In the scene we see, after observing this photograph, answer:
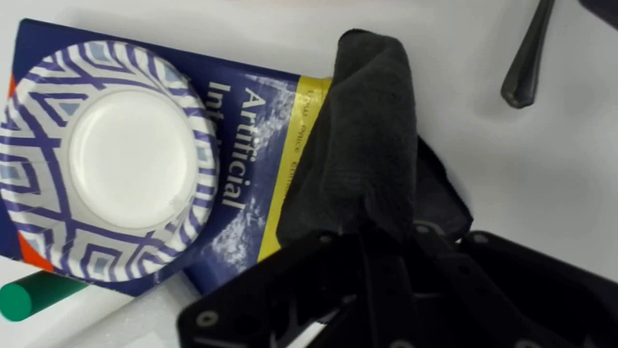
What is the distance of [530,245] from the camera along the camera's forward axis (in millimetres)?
260

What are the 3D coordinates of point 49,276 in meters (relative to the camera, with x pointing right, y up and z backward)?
(-0.206, -0.079, -0.279)

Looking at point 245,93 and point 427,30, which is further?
point 427,30

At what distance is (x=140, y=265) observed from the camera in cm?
21.9

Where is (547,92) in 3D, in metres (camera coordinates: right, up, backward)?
(0.166, 0.058, -0.249)

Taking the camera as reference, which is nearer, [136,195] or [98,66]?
[98,66]

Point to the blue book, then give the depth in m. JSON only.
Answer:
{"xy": [250, 144], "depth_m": 0.240}

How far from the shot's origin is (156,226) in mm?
251

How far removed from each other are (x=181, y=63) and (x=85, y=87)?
65 millimetres

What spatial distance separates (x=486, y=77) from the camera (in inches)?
10.01

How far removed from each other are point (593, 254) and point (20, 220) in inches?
15.51

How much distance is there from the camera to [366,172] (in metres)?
0.141

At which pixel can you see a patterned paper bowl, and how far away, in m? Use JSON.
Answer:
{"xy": [130, 159], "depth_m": 0.254}

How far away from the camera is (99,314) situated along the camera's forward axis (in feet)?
1.052

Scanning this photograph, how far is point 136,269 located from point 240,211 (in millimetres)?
72

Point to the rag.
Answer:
[374,130]

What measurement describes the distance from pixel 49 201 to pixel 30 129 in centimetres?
5.0

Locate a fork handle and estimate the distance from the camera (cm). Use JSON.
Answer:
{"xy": [528, 58], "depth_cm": 24.7}

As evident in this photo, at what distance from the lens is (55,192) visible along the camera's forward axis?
0.249m

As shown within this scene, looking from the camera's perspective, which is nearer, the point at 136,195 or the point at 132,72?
the point at 132,72

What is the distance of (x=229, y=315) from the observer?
0.282 ft
